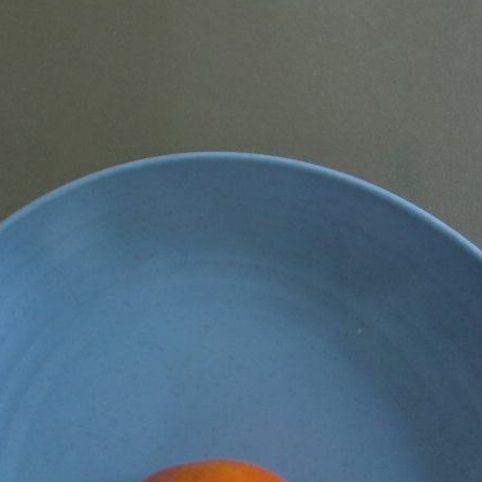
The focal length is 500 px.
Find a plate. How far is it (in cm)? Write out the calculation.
Position in the image: (178, 317)
Edges: (174, 156), (174, 465)
Span in pixels = 465 − 156 = 309 px
Actual span ≈ 10.2 cm
Depth = focal length × actual span / span in pixels = 500 × 10.2 / 309 = 16.5 cm
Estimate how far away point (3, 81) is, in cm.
21.6
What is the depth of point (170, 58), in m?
0.208
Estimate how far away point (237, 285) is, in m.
0.176
